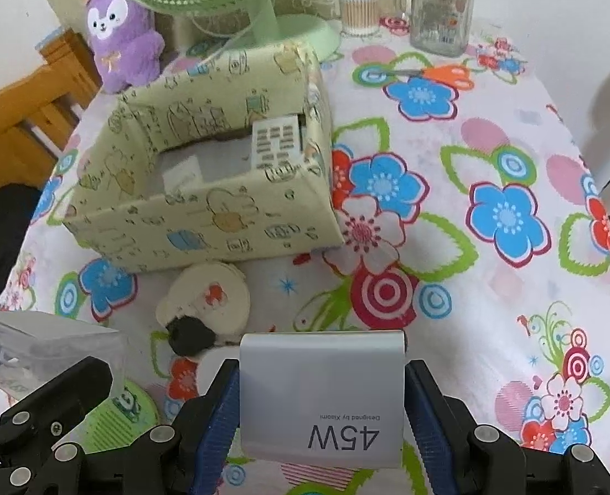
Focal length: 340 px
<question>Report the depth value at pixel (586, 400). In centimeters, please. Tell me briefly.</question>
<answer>The picture puts pixel (586, 400) at a depth of 17.1 cm.</answer>
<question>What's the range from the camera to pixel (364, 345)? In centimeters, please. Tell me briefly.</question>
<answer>The distance from the camera to pixel (364, 345) is 10.0 cm.</answer>
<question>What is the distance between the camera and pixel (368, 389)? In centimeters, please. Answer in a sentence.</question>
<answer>From the viewpoint of this photo, pixel (368, 389) is 9.6 cm away.</answer>
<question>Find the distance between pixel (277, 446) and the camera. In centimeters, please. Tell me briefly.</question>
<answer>Pixel (277, 446) is at a depth of 9.7 cm.</answer>
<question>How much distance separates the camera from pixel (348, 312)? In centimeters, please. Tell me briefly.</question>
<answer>The z-distance from the camera to pixel (348, 312) is 24.2 cm.</answer>
